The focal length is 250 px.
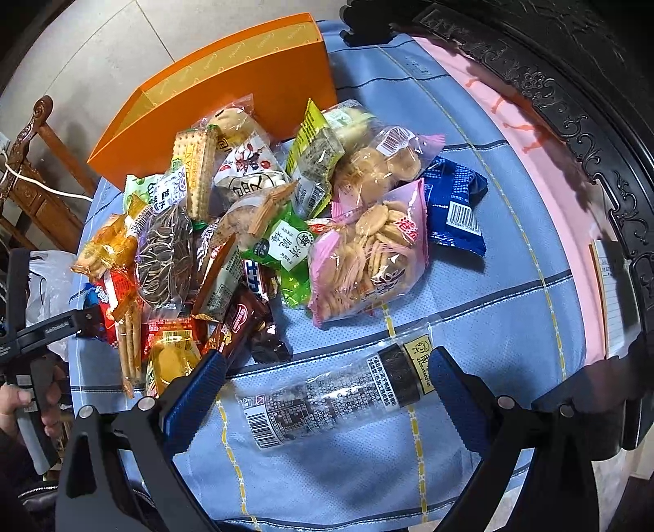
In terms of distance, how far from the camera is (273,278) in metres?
0.199

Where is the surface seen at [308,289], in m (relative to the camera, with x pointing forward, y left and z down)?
(0.174, 0.014, 0.009)

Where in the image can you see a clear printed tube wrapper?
[335,397]

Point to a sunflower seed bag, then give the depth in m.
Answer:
[164, 258], 0.172 m

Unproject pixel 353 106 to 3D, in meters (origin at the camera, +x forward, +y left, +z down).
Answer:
(0.210, -0.024, -0.170)

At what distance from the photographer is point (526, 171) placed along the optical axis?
0.202 metres

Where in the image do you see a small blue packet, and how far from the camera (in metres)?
[453, 204], 0.156 metres

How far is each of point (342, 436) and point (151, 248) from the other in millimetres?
219

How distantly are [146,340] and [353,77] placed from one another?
1.403 feet

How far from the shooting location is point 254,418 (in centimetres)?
15.7

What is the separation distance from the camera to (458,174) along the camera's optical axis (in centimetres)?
17.3

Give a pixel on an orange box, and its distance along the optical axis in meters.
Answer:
(229,81), 0.168 meters

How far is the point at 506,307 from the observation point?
0.170 metres

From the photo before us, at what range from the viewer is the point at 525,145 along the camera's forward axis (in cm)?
21.3

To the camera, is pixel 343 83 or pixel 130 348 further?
pixel 343 83

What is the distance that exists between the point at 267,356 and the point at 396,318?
10.2cm

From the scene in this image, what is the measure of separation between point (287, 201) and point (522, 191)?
0.238 meters

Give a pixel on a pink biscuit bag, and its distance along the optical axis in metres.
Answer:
(368, 249), 0.146 metres

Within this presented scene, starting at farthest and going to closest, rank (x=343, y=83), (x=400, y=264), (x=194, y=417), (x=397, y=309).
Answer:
(x=343, y=83) > (x=397, y=309) > (x=400, y=264) > (x=194, y=417)

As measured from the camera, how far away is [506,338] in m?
0.163

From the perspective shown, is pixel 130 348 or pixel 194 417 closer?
pixel 194 417

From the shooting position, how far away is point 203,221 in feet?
0.659
